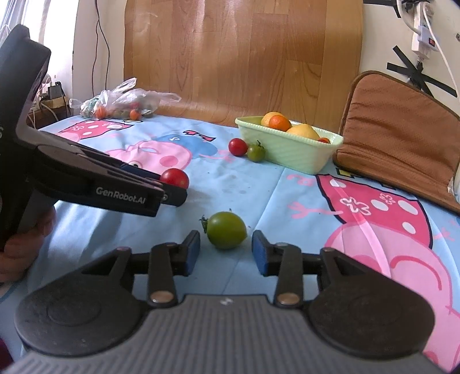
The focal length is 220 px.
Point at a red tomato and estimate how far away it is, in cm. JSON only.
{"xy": [174, 178], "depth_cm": 20.7}
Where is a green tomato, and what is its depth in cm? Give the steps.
Pixel: (226, 234)
Edges: (207, 236), (244, 224)
Span in the image = √((244 − 207)² + (236 − 224)²) = 39 px
Real span ≈ 2.7 cm
Depth = focal length × real span ÷ span in the image = 220 × 2.7 ÷ 39 = 15.2 cm
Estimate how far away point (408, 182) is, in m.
0.30
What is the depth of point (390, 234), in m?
0.18
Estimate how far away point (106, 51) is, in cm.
64.5
